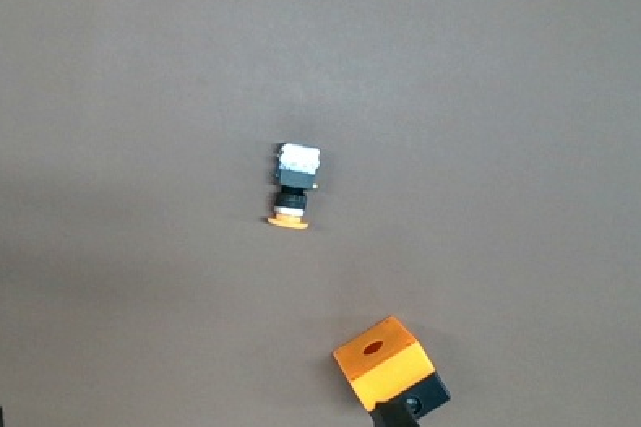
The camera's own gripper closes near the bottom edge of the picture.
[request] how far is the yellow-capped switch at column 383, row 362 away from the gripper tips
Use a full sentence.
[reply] The gap between the jaw tips and the yellow-capped switch at column 383, row 362 is about 17.0 inches.
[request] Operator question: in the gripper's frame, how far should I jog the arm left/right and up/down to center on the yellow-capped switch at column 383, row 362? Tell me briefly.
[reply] Shift 5.9 inches right and 5.6 inches down.
